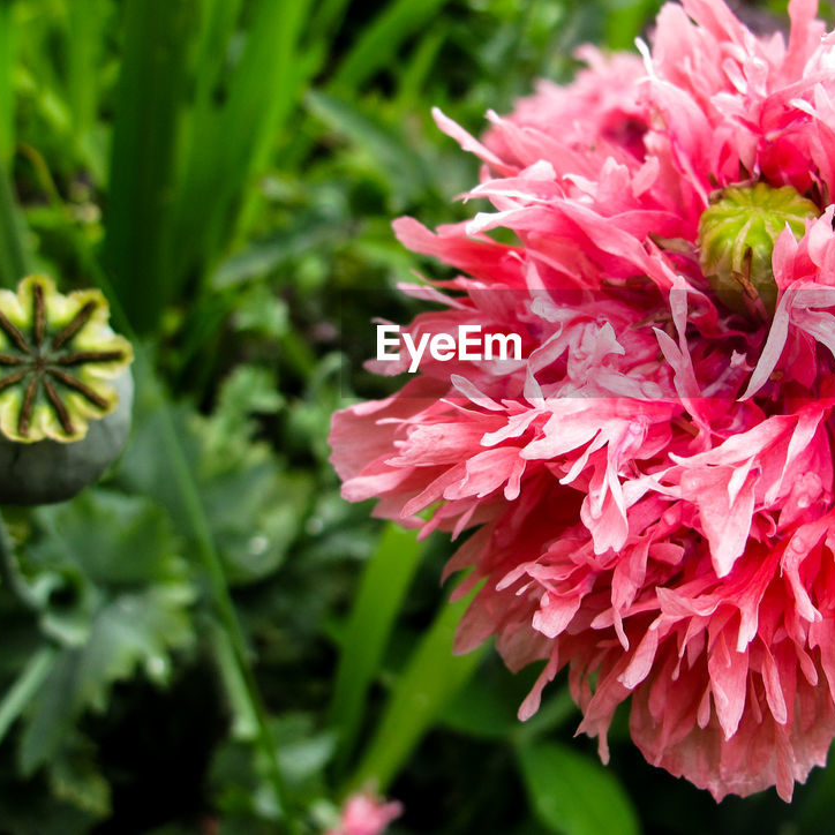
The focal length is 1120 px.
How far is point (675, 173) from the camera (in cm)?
15.4
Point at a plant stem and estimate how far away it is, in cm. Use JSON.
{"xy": [222, 596], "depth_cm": 18.1}
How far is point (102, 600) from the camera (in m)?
0.215
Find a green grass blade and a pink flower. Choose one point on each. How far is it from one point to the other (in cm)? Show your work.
Green grass blade: at (369, 629), depth ≈ 22.6 cm
Pink flower: at (789, 385), depth ≈ 14.1 cm
Difference across the image ≈ 8.5 cm
Depth difference = 22.6 − 14.1 = 8.5 cm
Distance = √(difference across the image² + depth difference²) = √(8.5² + 8.5²) = 12.0 cm
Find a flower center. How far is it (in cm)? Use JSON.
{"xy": [747, 241], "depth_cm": 13.9}
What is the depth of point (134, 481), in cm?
23.3
